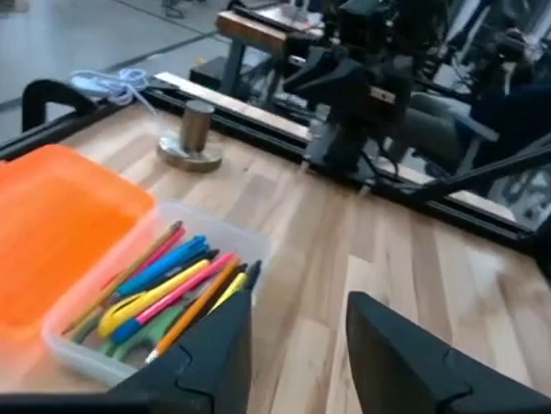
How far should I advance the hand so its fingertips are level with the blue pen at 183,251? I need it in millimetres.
305 mm.

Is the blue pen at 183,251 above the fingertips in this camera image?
Yes.

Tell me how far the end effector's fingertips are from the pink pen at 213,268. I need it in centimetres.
32.6 cm.

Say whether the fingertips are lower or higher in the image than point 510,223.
Lower.

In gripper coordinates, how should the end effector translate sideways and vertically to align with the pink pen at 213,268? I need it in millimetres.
Left: 65 mm / down: 118 mm.

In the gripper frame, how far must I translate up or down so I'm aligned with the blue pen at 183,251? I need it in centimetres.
Down: 10.3 cm.

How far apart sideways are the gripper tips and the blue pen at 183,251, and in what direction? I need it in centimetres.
Left: 9.6 cm.

